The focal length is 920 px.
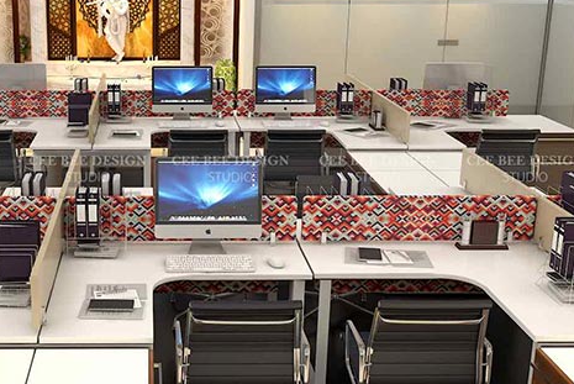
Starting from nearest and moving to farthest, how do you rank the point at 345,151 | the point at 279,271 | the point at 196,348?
1. the point at 196,348
2. the point at 279,271
3. the point at 345,151

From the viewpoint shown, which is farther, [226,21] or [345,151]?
[226,21]

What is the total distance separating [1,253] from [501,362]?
273 cm

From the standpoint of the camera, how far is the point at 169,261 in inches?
191

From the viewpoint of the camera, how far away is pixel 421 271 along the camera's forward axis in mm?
4895

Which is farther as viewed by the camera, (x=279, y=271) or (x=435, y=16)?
(x=435, y=16)

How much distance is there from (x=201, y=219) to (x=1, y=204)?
110 centimetres

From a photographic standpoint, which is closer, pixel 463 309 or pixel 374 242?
pixel 463 309

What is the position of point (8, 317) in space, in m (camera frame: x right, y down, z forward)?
(-1.26, 0.57, 4.10)

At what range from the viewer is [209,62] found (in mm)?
13338

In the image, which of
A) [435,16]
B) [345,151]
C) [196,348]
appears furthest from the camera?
[435,16]

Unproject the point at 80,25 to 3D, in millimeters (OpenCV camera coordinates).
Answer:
(-2984, -2409, 13397)

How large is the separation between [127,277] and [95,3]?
9.42 m

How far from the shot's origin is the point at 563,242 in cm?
467

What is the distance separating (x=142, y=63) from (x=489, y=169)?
27.4 feet

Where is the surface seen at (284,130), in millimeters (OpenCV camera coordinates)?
(-24, -549, 8279)

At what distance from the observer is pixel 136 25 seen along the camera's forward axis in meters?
13.5

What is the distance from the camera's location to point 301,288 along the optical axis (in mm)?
4846

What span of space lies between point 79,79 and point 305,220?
4427mm

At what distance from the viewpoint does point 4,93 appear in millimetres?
9033

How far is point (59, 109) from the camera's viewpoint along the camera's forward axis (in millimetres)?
9124

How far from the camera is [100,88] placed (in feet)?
29.8

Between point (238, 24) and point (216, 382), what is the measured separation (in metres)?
8.95
